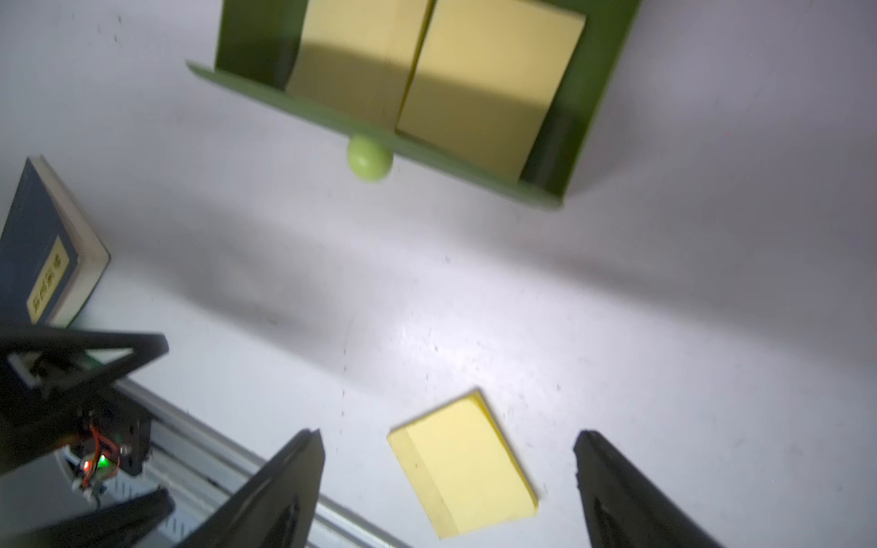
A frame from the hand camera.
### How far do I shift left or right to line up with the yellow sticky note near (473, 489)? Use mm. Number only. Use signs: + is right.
+21

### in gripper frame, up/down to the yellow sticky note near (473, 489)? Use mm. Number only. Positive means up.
-126

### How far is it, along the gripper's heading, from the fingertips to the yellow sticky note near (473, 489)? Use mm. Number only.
62

